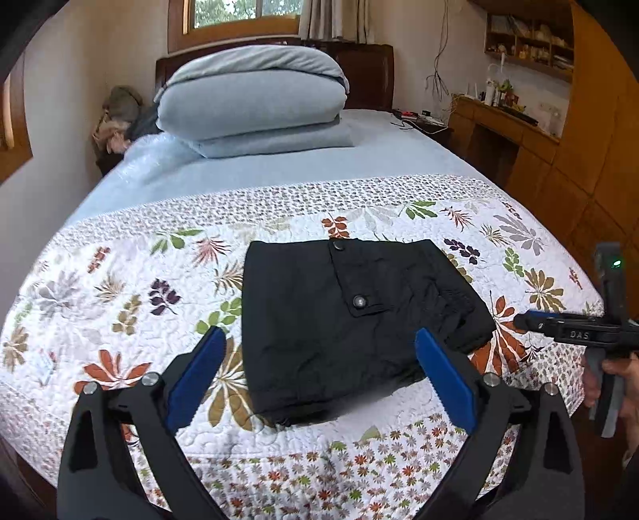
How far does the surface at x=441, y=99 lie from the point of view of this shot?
About 178.9cm from the camera.
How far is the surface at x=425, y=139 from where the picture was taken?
That's 115.7cm.
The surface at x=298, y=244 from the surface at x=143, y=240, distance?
44.2cm or so.
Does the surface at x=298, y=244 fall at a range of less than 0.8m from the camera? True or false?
true
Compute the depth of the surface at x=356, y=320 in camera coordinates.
About 29.2cm.
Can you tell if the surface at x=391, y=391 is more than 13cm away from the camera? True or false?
true
